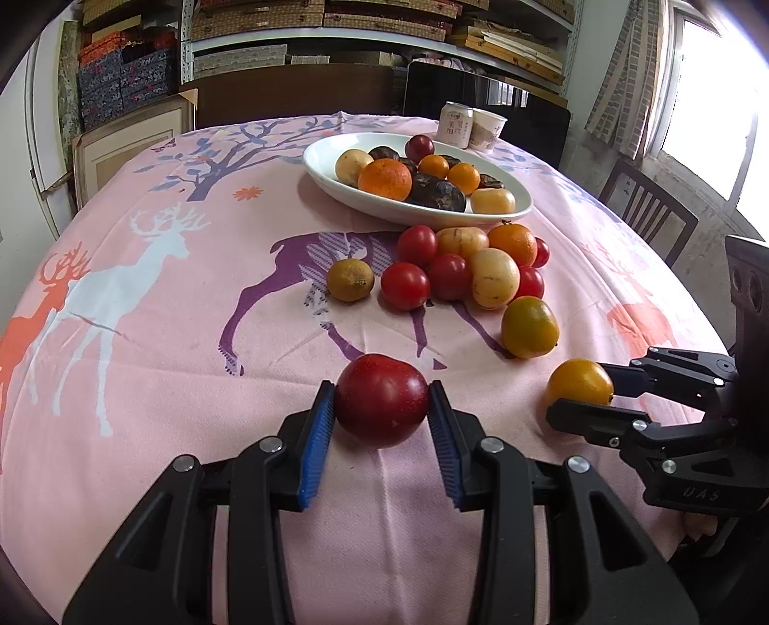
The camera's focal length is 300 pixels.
Rebuilding this photo as paper cutout layers, should the dark red plum be placed in front of the paper cup?
Options: no | yes
yes
If the camera's view of one object were obstructed by the other after lining them up, which would be getting obstructed, the paper cup or the dark red plum?
Options: the paper cup | the dark red plum
the paper cup
If the photo were rotated 90 degrees clockwise, which would be further left: the dark red plum or the paper cup?
Options: the dark red plum | the paper cup
the dark red plum
When handing tools across in bottom-to-top image order, which of the dark red plum or the paper cup passes over last?
Options: the dark red plum | the paper cup
the paper cup
